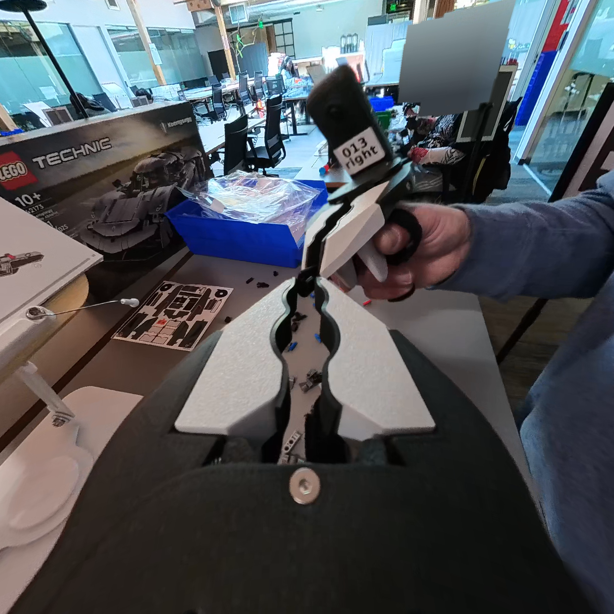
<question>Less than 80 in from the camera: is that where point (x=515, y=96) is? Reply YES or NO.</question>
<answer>NO</answer>
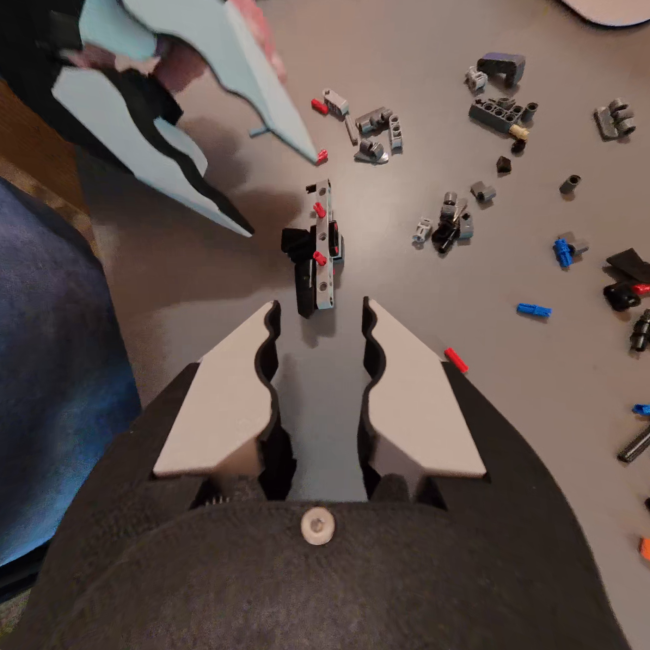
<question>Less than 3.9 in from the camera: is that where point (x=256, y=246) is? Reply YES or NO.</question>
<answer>NO</answer>
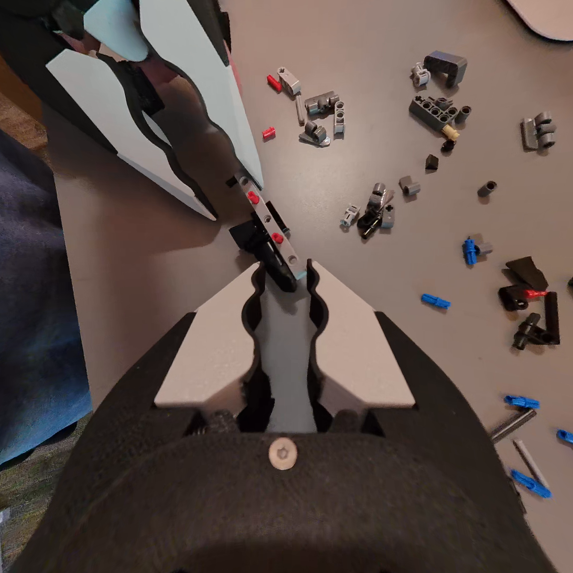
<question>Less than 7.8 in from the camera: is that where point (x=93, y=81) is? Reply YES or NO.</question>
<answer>YES</answer>
